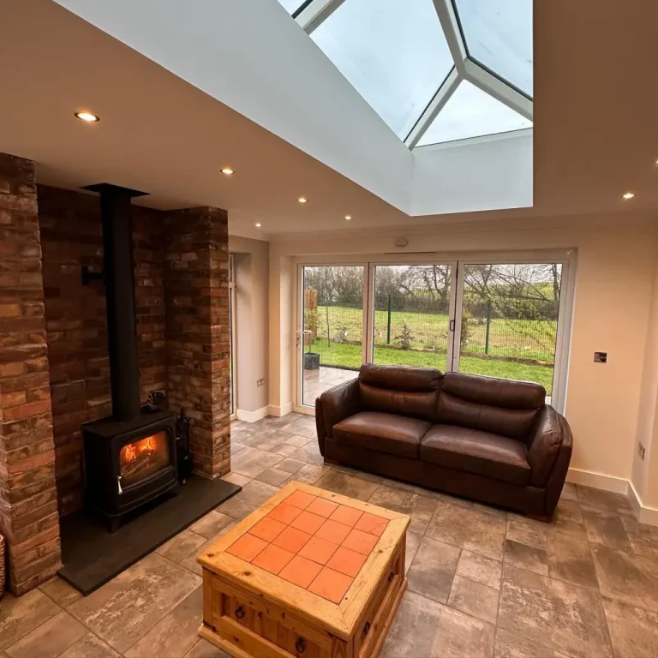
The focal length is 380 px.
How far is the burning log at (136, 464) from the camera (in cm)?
279.1
